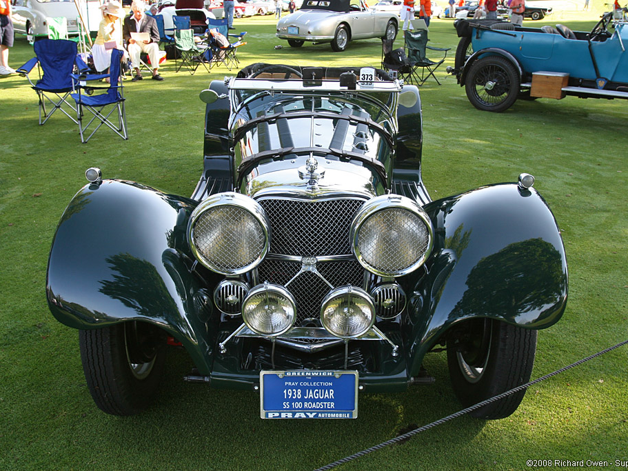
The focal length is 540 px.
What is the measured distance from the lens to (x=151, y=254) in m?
2.26

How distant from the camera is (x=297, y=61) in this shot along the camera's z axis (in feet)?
42.1

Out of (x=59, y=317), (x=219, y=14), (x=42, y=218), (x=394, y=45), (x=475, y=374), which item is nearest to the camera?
(x=59, y=317)

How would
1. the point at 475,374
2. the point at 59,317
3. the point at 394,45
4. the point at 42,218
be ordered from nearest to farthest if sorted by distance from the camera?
the point at 59,317
the point at 475,374
the point at 42,218
the point at 394,45

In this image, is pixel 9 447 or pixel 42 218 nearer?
pixel 9 447

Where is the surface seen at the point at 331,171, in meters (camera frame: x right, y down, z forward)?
(0.09, -0.31, 2.57)

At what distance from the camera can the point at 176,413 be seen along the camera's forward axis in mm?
2585

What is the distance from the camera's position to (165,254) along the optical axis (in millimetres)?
2307

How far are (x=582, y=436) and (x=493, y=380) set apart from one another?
566mm

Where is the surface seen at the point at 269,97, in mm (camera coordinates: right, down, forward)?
(-293, -902, 3528)

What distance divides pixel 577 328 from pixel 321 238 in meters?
1.85

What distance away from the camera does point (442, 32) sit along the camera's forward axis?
1964cm

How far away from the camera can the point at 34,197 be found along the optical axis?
4970 millimetres

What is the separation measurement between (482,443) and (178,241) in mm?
1643

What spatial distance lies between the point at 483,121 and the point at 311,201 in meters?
6.52

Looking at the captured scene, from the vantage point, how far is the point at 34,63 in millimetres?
6945

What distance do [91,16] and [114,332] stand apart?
15.0 metres

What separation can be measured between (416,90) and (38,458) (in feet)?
11.6

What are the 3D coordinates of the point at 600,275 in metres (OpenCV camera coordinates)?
(2.05, 0.29, 3.82)

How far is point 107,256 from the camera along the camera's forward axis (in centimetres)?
221

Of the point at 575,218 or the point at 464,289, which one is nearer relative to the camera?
the point at 464,289

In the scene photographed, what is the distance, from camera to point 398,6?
791 inches

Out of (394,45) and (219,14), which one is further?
(219,14)
